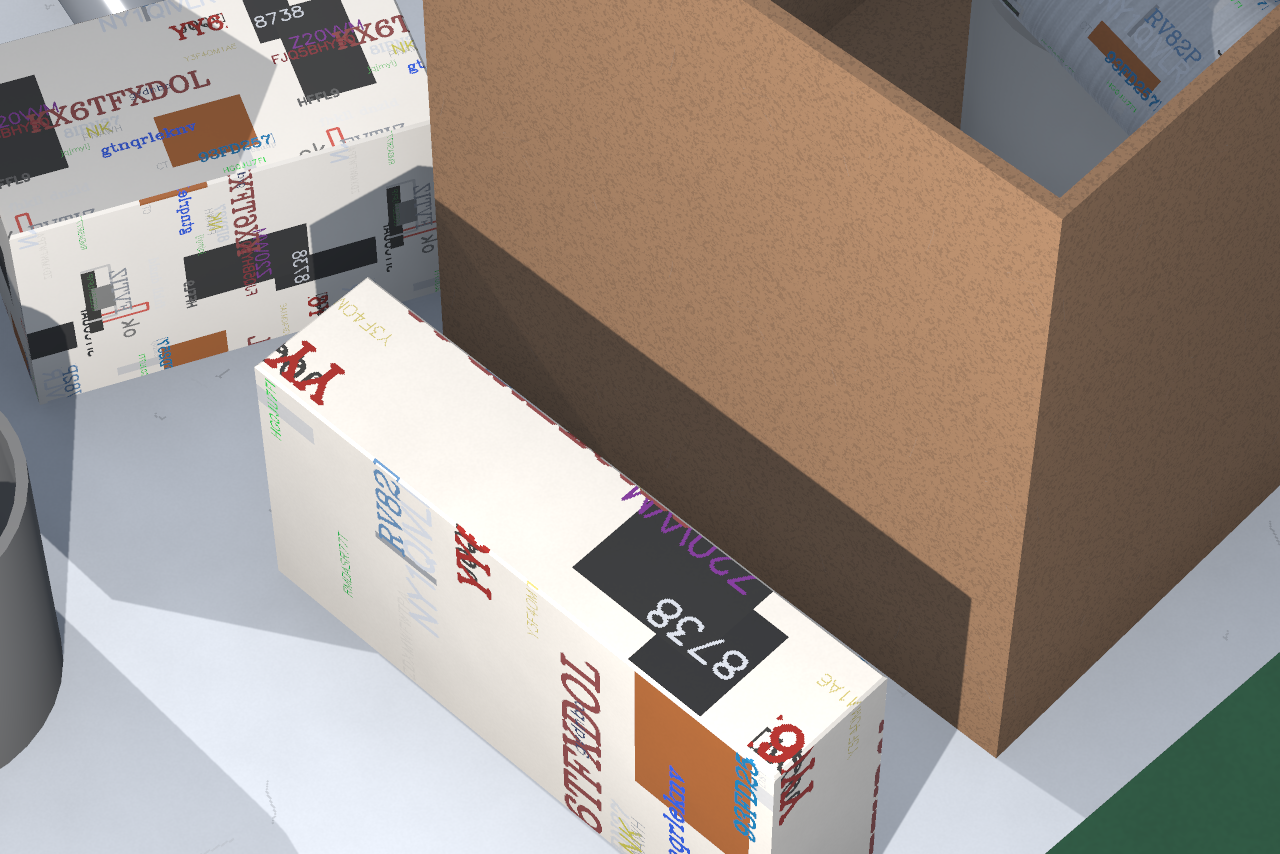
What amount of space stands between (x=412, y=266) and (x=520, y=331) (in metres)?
0.05

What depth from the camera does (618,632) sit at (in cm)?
103.4

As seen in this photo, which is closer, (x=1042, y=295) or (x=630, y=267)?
(x=1042, y=295)

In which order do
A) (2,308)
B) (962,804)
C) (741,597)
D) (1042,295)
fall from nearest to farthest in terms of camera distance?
(1042,295) → (741,597) → (962,804) → (2,308)

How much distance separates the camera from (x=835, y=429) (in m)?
1.07

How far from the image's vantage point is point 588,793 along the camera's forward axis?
1094mm

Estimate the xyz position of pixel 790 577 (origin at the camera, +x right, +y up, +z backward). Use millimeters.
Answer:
(40, -40, -1139)

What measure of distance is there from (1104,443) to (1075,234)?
10.4 centimetres

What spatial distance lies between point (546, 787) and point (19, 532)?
0.497 feet

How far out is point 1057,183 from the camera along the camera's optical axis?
3.913ft

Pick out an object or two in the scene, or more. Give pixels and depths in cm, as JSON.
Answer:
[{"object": "box", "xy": [558, 600], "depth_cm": 103.9}]

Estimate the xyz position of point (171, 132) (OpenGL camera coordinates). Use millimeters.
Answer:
(-124, 78, -1149)

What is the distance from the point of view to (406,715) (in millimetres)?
1127

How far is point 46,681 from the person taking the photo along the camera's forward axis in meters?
1.12

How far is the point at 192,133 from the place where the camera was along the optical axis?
3.770 ft

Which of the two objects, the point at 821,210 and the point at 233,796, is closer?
the point at 821,210

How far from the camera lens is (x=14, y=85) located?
115.9 cm

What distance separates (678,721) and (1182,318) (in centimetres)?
15.4
